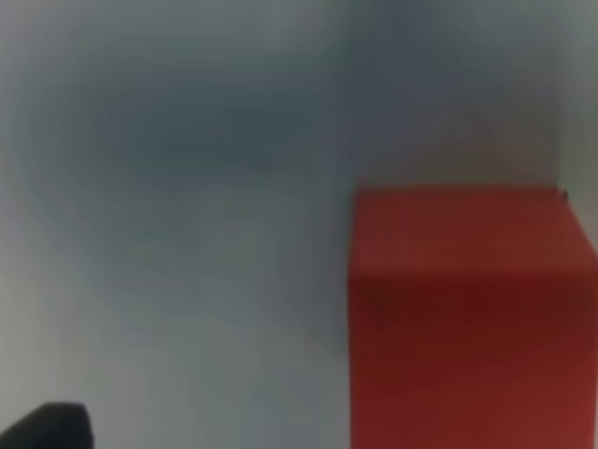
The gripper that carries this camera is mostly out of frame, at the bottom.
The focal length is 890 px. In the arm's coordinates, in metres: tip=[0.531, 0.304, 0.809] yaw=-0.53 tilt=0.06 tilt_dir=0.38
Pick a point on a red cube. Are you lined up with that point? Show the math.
Red cube: at (474, 341)
Going straight down, the gripper lands at: (436, 339)
Offset right in the picture ≈ 0.006 m
Offset up in the picture ≈ -0.001 m
Picture right, in the arm's axes = (cos(yaw), sin(yaw)) = (cos(-0.53), sin(-0.53)) = (0.863, -0.506)
Picture up, in the arm's axes = (-sin(yaw), cos(yaw)) = (0.506, 0.863)
Move = offset right × picture right + offset up × picture up = 0.006 × (0.863, -0.506) + (-0.001) × (0.506, 0.863) = (0.005, -0.004) m
Target = tip + move = (0.531, 0.304) + (0.005, -0.004) = (0.536, 0.300) m
Distance to move = √(0.005² + (-0.004)²) = 0.006 m
Lined up (within 0.02 m)? 0.006 < 0.02, so yes
